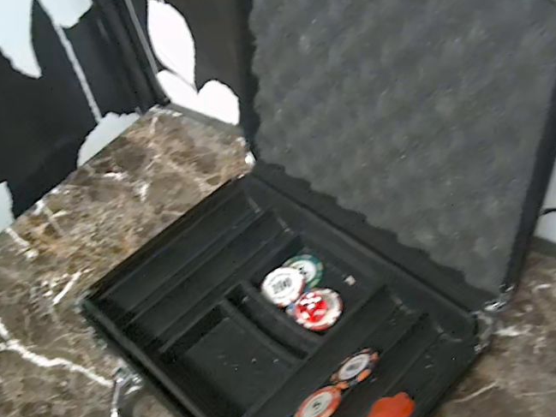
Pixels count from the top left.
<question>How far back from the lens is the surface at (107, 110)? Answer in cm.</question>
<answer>~79.6cm</answer>
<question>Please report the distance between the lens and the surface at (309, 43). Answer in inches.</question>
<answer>~19.1in</answer>
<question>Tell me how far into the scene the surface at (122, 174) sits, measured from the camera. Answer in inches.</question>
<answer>~27.3in</answer>
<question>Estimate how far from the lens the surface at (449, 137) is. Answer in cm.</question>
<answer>~40.5cm</answer>
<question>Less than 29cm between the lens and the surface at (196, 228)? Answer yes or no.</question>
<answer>no</answer>
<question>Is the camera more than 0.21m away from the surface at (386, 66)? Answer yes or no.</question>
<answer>yes</answer>
